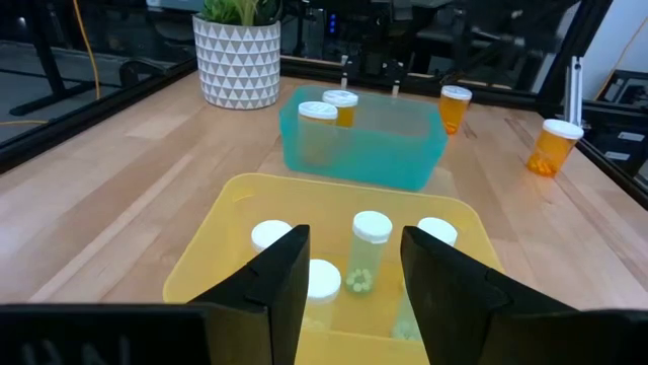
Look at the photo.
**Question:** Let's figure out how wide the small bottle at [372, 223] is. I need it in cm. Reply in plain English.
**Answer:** The real width of the small bottle at [372, 223] is roughly 2.1cm.

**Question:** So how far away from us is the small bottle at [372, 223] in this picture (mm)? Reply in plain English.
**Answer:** The range from the camera to the small bottle at [372, 223] is 227mm.

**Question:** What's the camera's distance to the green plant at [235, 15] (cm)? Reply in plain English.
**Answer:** Measured from the camera, the green plant at [235, 15] is 46.7cm away.

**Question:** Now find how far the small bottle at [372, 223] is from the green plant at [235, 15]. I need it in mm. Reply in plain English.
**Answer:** The segment joining the green plant at [235, 15] and the small bottle at [372, 223] has a length of 397mm.

